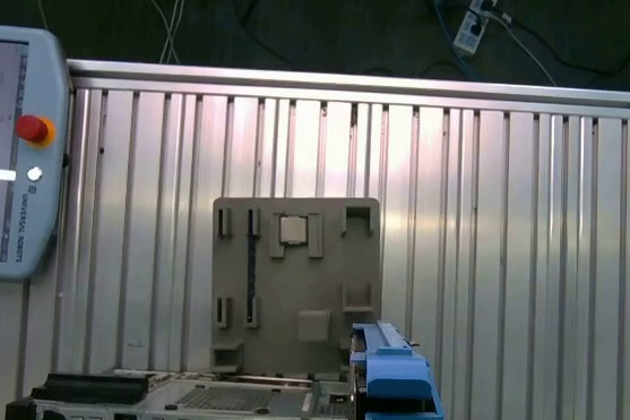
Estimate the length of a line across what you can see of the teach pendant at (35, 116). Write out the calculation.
Physical size ≈ 28.4 cm
Edge pixels: (35, 28), (35, 268)
Apparent size = 268 - 28 = 240 px
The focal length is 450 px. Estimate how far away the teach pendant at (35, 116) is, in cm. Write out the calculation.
Depth = focal length · physical size / apparent size = 450 · 28.4 / 240 = 53.2 cm
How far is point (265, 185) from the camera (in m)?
0.572
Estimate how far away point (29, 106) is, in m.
0.523
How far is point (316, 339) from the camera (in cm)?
42.1
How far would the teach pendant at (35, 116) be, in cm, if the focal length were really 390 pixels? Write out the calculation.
Depth = focal length · physical size / apparent size = 390 · 28.4 / 240 = 46.1 cm
